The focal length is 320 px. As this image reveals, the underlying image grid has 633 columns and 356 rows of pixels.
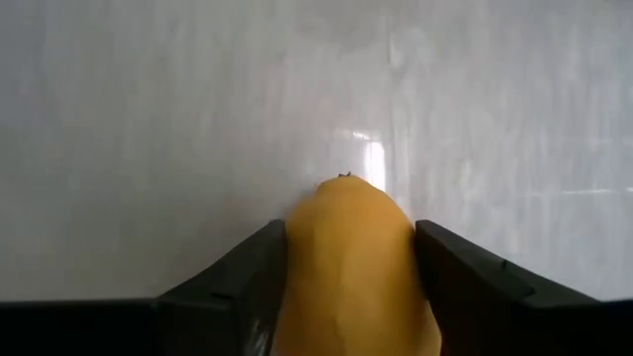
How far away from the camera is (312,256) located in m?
0.091

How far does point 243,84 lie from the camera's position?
5.21 inches

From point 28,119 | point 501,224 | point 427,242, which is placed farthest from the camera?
point 501,224

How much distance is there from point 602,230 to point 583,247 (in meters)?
0.014

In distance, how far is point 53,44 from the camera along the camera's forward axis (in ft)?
0.401

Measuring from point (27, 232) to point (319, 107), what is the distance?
12.2cm

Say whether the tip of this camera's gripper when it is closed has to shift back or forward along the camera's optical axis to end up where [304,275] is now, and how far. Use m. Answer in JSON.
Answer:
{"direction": "back", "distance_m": 0.019}

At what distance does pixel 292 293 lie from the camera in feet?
0.300

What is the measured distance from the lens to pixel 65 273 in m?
0.120

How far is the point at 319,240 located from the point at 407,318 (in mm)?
33

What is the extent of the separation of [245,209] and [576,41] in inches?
6.99

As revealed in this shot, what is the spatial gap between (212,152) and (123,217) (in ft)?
0.138

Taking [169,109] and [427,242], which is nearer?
[427,242]

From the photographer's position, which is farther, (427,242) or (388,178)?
(388,178)

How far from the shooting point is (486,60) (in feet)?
0.489

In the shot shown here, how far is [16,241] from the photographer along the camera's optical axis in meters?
0.118

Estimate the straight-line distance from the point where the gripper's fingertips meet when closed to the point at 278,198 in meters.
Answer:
0.039

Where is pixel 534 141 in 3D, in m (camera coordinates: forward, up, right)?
(0.151, 0.019, 0.101)

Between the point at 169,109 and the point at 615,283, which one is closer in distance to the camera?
the point at 169,109

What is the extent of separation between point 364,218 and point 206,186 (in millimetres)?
68

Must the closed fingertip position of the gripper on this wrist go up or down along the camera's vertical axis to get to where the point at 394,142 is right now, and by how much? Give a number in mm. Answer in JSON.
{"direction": "up", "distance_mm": 35}

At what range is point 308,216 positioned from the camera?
9.9 centimetres

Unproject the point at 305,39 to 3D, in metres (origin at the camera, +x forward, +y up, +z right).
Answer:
(0.137, 0.061, -0.007)

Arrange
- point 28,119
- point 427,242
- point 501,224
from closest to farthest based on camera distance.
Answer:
point 427,242 → point 28,119 → point 501,224

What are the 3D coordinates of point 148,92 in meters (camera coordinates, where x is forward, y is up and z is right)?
(0.127, 0.035, -0.069)

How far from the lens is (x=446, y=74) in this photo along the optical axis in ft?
0.479

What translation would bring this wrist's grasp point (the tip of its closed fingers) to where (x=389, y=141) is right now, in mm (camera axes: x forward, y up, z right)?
(31, 36, 19)
